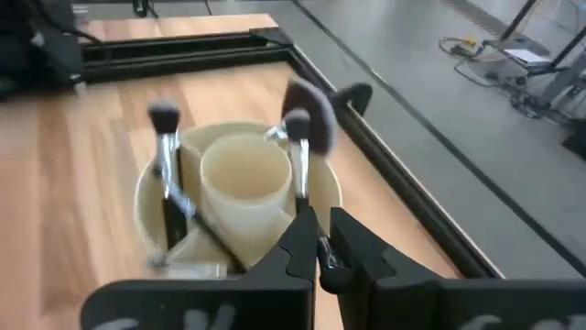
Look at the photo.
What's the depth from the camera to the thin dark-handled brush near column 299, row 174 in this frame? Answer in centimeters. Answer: Approx. 22.1 centimetres
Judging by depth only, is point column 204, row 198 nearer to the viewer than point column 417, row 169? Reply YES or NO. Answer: YES
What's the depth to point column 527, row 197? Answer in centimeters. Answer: Approx. 164.9 centimetres
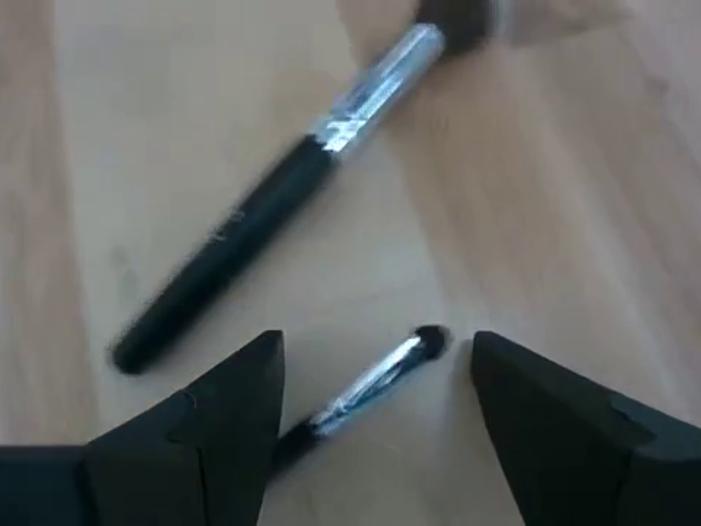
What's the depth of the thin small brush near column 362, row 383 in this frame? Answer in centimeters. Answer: Approx. 10.5 centimetres
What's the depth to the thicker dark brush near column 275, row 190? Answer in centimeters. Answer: Approx. 11.0 centimetres
